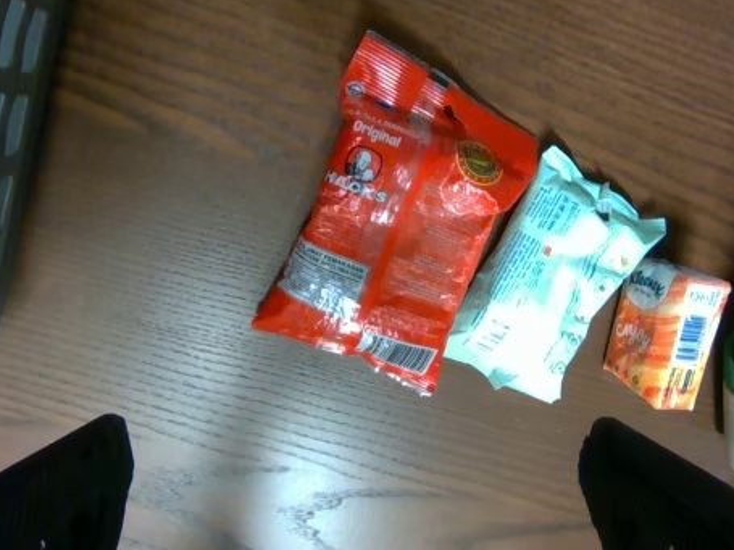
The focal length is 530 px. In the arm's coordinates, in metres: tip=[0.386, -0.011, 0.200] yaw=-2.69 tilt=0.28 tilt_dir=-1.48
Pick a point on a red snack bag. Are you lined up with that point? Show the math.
Red snack bag: at (433, 165)
Going straight down, the gripper lands at: (314, 259)
Offset right in the picture: about 0.059 m
Offset up in the picture: about 0.048 m
Picture right, in the arm's axes = (cos(yaw), sin(yaw)) = (cos(-2.69), sin(-2.69)) = (-0.900, -0.436)
Picture up, in the arm's axes = (-sin(yaw), cos(yaw)) = (0.436, -0.900)
Move = offset right * picture right + offset up * picture up = 0.059 * (-0.900, -0.436) + 0.048 * (0.436, -0.900) = (-0.032, -0.069) m
New position = tip + move = (0.386, -0.011) + (-0.032, -0.069) = (0.354, -0.080) m
Distance to move = sqrt((-0.032)^2 + (-0.069)^2) = 0.076 m
Lined up (within 0.02 m)? 0.076 >= 0.02, so no
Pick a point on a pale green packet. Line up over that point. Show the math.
Pale green packet: at (576, 244)
Going straight down, the gripper lands at: (314, 259)
Offset right in the picture: about 0.143 m
Offset up in the picture: about 0.008 m
Picture right, in the arm's axes = (cos(yaw), sin(yaw)) = (cos(-2.69), sin(-2.69)) = (-0.900, -0.436)
Picture up, in the arm's axes = (-sin(yaw), cos(yaw)) = (0.436, -0.900)
Move = offset right * picture right + offset up * picture up = 0.143 * (-0.900, -0.436) + 0.008 * (0.436, -0.900) = (-0.125, -0.070) m
New position = tip + move = (0.386, -0.011) + (-0.125, -0.070) = (0.261, -0.081) m
Distance to move = sqrt((-0.125)^2 + (-0.070)^2) = 0.143 m
Lined up before the move (within 0.02 m)? 0.143 >= 0.02, so no
